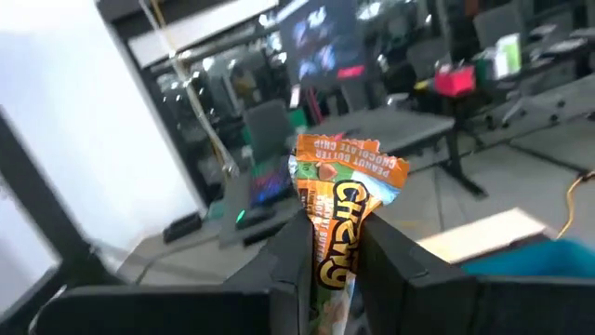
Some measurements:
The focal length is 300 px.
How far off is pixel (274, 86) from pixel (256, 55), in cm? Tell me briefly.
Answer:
38cm
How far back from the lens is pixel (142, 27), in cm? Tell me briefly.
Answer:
298cm, roughly.
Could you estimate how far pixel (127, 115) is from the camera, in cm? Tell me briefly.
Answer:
Somewhere near 314cm.
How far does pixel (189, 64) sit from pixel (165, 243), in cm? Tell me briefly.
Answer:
Close to 203cm.
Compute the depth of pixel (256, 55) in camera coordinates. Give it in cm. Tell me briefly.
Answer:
328cm from the camera.
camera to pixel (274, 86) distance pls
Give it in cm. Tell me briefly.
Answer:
Maybe 344cm.
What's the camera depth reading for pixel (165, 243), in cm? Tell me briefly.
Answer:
About 349cm from the camera.
